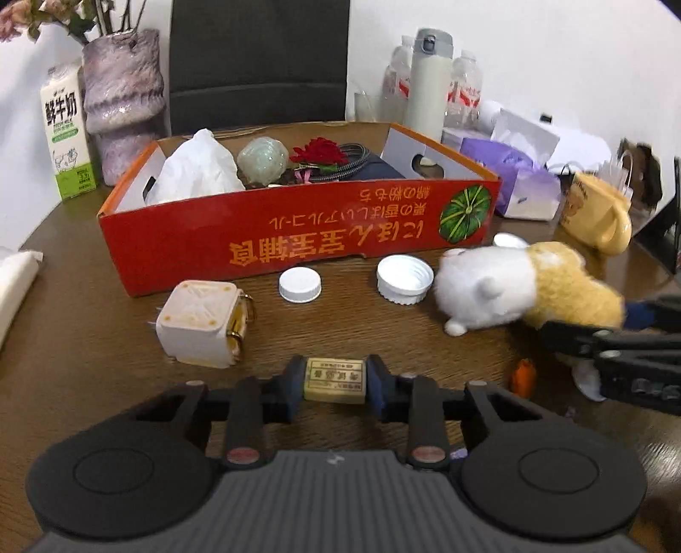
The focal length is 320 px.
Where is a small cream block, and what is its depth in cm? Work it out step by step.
Location: (335, 377)
Opposite edges: (334, 403), (336, 358)
Span in pixels = sqrt((336 - 334)^2 + (403 - 358)^2) = 45 px
Real span ≈ 2.3 cm
Distance from the camera = focal length * real span / span in pixels = 320 * 2.3 / 45 = 16.4 cm
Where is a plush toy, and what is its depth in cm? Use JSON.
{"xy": [511, 294], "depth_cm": 17.5}
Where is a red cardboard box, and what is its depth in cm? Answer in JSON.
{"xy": [298, 251], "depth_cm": 22.9}
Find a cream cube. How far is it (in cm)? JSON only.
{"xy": [198, 323], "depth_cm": 15.2}
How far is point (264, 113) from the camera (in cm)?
39.3
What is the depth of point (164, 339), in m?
0.15
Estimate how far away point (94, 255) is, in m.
0.25
